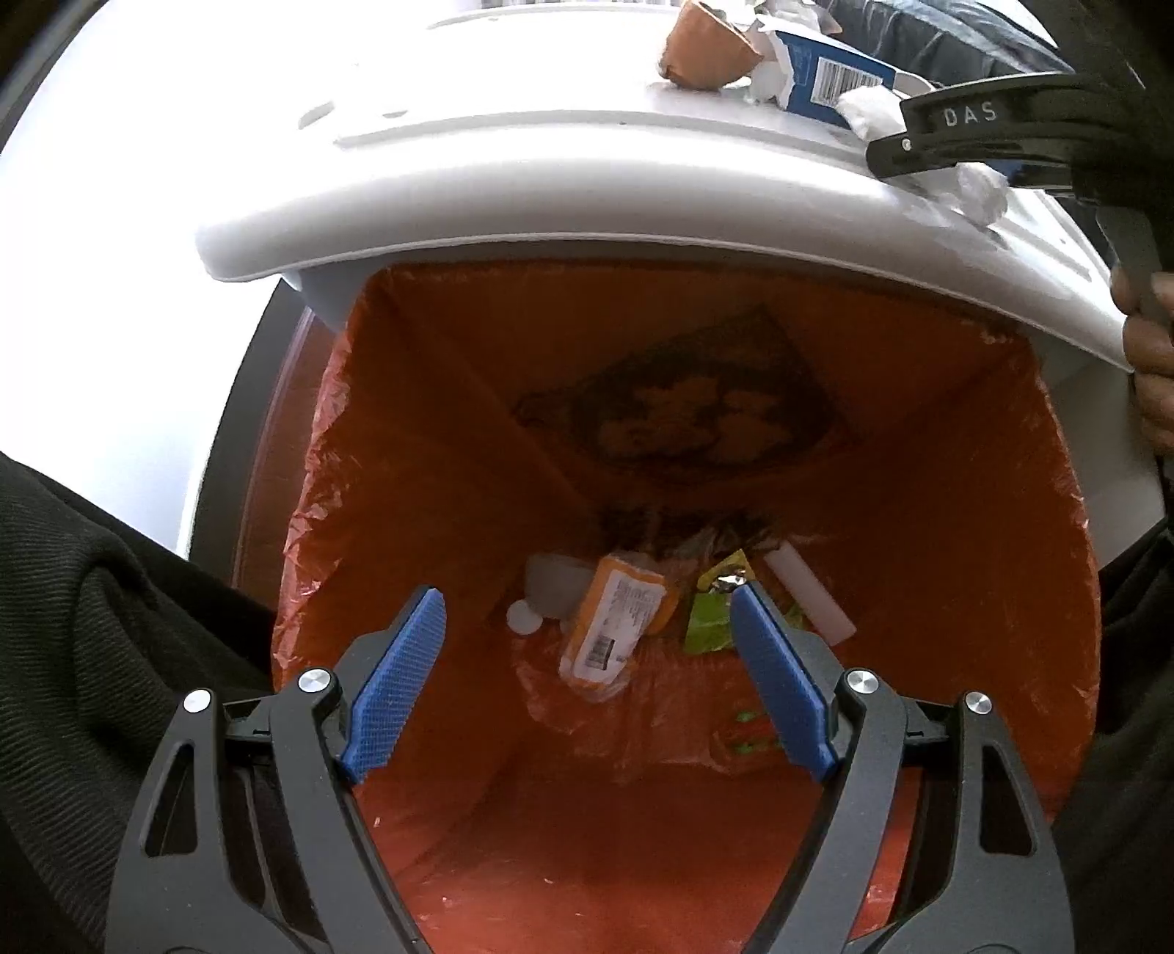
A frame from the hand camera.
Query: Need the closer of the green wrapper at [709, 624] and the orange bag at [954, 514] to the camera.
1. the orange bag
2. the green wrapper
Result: 1
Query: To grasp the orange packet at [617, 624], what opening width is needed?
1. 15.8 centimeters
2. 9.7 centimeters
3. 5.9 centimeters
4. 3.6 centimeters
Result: 3
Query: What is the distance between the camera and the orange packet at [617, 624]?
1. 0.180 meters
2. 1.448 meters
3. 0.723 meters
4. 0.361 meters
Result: 4
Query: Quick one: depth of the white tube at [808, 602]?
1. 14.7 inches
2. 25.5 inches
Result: 1
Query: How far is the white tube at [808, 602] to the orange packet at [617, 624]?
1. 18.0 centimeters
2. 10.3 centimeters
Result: 1
